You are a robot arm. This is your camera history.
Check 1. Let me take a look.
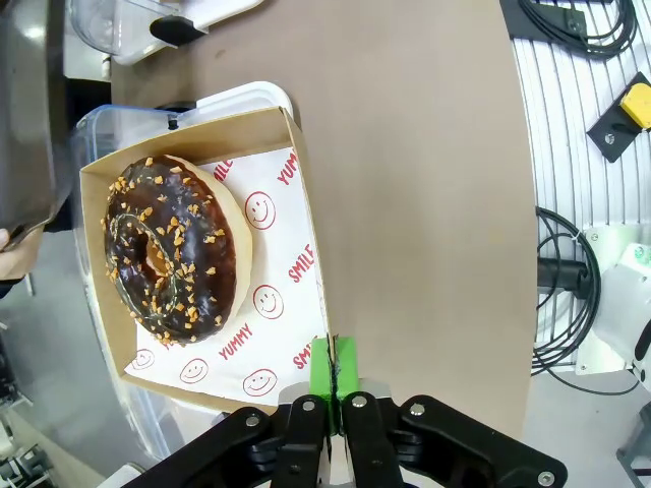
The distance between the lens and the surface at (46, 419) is 109.2 inches.
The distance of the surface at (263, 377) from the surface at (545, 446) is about 65.8 inches.
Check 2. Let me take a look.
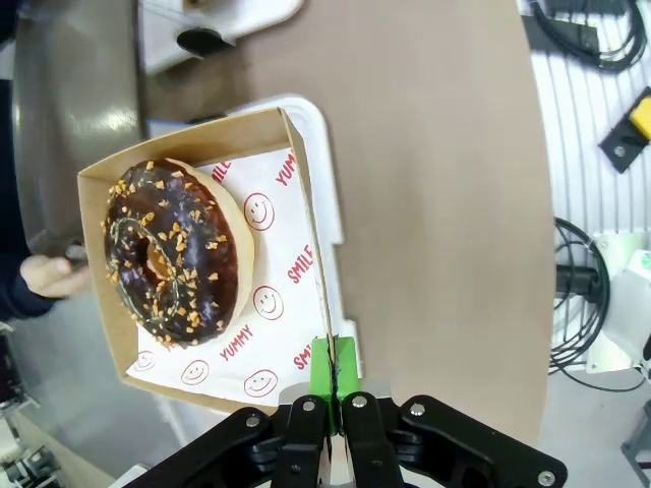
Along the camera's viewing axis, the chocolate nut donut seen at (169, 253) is 6.1 inches out.
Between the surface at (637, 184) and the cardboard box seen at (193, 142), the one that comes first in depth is the cardboard box seen at (193, 142).
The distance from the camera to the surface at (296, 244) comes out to 7.0 inches.
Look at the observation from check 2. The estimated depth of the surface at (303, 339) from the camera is 7.1 inches.
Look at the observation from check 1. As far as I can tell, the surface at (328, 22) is 14.9 inches from the camera.
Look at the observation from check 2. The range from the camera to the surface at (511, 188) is 14.8 inches.
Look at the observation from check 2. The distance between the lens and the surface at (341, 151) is 17.1 inches.
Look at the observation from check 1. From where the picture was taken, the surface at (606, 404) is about 44.5 inches away.
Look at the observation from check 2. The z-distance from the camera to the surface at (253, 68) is 17.6 inches.
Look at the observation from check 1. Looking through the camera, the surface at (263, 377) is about 7.4 inches away.
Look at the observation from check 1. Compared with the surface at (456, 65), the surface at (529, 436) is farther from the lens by 36.6 inches.
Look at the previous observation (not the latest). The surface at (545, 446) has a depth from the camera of 49.3 inches.
